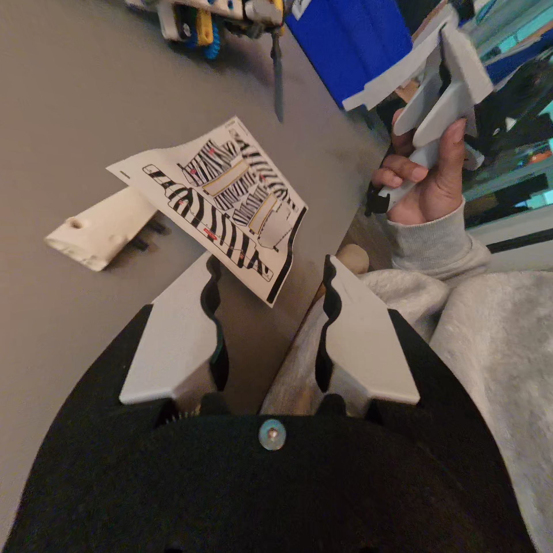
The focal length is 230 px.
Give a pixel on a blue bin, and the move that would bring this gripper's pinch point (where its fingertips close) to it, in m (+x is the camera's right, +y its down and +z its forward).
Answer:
(350, 51), offset (0.093, -0.270, 0.140)

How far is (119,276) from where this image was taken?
0.400 ft

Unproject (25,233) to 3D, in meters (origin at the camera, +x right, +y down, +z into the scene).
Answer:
(-0.111, -0.019, 0.102)

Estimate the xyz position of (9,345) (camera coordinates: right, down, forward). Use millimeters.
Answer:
(-106, 27, 92)

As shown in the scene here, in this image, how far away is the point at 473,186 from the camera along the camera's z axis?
3333 millimetres

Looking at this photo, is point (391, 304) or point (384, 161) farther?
point (384, 161)

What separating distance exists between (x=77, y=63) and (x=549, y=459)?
1.063 feet

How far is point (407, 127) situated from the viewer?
230 millimetres

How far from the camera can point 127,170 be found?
120mm

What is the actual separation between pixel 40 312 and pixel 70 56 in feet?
0.47

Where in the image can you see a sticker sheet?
(215, 203)

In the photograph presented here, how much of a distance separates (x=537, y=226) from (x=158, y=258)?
330.4 cm

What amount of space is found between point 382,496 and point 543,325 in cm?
21.0

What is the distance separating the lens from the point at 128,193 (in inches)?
4.99

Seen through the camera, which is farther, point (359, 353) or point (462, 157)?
point (462, 157)

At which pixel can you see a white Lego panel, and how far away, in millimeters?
(98, 230), 110 millimeters

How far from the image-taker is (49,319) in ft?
0.33

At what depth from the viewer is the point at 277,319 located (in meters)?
0.18

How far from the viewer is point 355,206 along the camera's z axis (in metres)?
0.31

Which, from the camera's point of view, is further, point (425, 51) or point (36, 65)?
point (425, 51)
